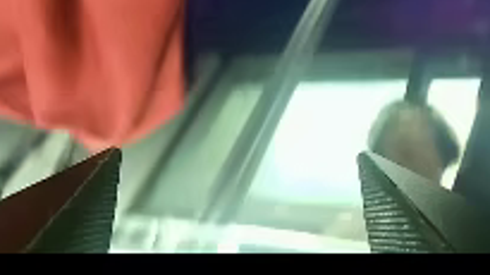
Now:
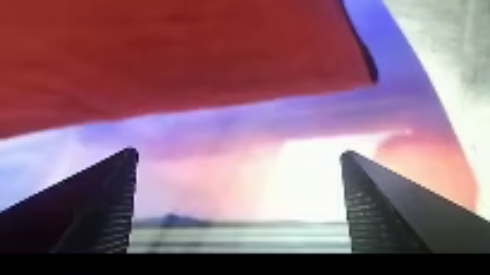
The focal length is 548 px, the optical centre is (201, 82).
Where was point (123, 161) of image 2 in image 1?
on the gripper
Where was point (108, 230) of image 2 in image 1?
on the gripper
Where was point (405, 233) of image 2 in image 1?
on the gripper
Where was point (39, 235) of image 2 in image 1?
on the gripper
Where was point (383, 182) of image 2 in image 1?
on the gripper
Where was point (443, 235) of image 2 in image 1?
on the gripper
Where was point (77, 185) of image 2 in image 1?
on the gripper
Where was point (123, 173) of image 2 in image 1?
on the gripper
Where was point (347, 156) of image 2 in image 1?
on the gripper
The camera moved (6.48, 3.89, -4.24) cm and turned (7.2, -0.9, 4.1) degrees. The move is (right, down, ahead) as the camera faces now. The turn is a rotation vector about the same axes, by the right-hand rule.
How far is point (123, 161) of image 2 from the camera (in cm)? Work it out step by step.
Same point in image 1: it moves with the camera, so can't triangulate
Estimated depth ≈ 15.3 cm
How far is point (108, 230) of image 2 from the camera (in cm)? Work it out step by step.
Same point in image 1: it moves with the camera, so can't triangulate
Estimated depth ≈ 14.0 cm
